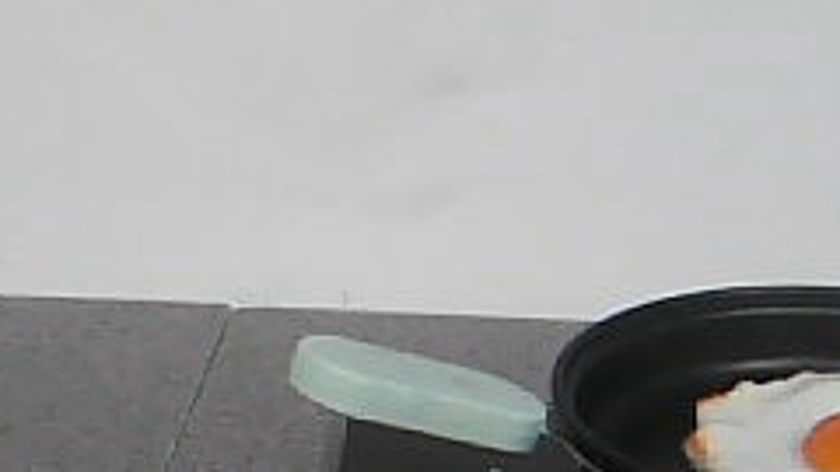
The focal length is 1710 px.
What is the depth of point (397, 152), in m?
0.719
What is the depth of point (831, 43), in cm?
69.2
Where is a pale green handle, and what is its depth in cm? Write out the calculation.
Position in the image: (372, 382)
Opposite edges: (291, 364), (543, 423)
Apparent size = √((543 − 291)² + (423 − 364)²) = 259 px
True size ≈ 6.3 cm
Depth = focal length × true size ÷ apparent size = 1710 × 6.3 ÷ 259 = 41.6 cm
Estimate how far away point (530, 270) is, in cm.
74.0
